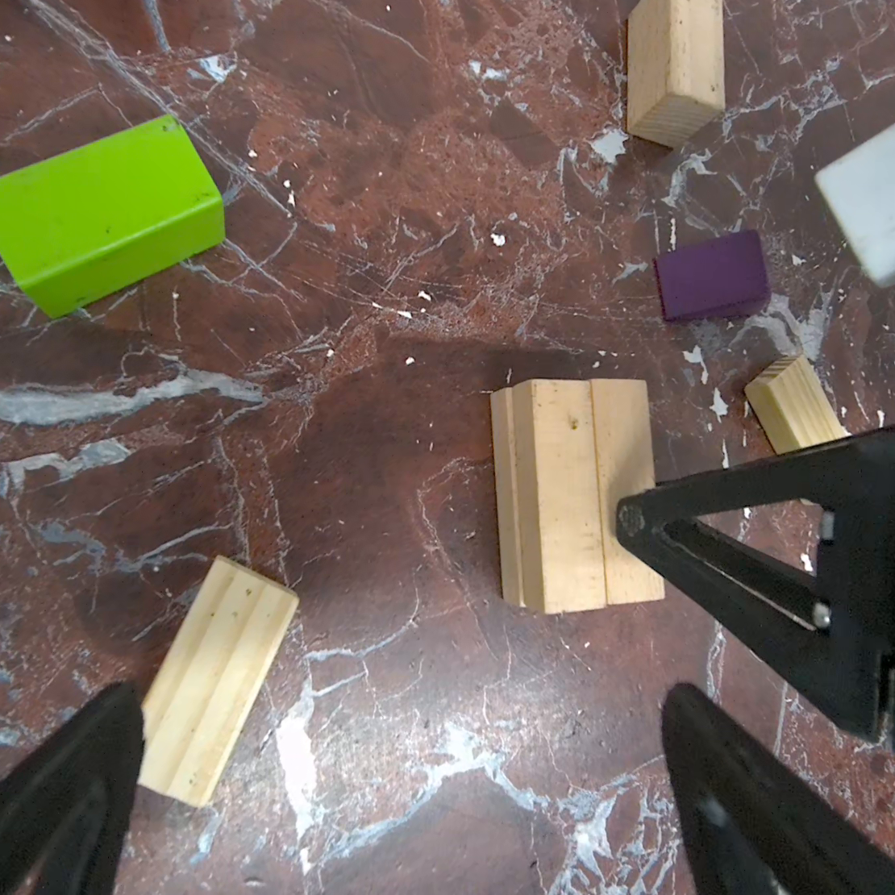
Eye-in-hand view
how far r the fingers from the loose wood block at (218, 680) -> Around 9.3 cm, I'd say.
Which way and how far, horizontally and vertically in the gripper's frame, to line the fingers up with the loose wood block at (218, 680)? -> The gripper should go 5.5 cm left and 5.4 cm down.
